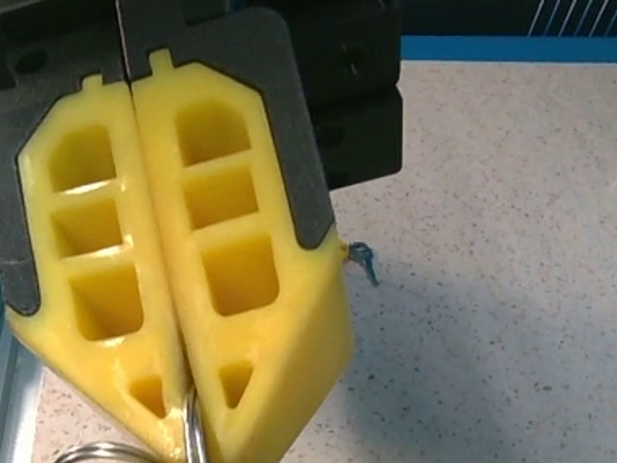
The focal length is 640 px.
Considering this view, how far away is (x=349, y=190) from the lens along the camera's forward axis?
506 millimetres

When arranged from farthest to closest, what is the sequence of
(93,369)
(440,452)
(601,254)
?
(601,254) > (440,452) > (93,369)

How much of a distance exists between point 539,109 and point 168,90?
59.1 cm

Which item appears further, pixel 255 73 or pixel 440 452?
pixel 440 452

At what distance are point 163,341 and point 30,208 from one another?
30 mm

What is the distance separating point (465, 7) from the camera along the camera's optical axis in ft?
2.42

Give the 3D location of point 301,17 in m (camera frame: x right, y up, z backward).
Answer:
(-0.002, 0.043, -0.133)

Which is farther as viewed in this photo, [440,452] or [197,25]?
[440,452]

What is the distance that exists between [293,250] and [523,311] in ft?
1.22

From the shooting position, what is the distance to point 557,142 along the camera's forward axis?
1.952 ft

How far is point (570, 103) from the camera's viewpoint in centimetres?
65.0

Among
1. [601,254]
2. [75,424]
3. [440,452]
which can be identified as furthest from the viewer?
[601,254]

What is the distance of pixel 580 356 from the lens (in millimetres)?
410

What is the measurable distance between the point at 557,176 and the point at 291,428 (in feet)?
1.67

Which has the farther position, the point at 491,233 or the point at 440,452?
the point at 491,233

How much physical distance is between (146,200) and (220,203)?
0.036 feet

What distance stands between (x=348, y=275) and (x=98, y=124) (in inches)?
13.59

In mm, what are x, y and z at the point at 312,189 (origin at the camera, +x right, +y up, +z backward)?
(0, 6, -95)

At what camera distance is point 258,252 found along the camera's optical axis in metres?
0.09

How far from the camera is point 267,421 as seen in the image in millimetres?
86

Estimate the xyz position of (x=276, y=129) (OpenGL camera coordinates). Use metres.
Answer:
(-0.005, 0.015, -0.098)

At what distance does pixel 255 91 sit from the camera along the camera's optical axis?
100 mm

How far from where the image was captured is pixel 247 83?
0.328ft
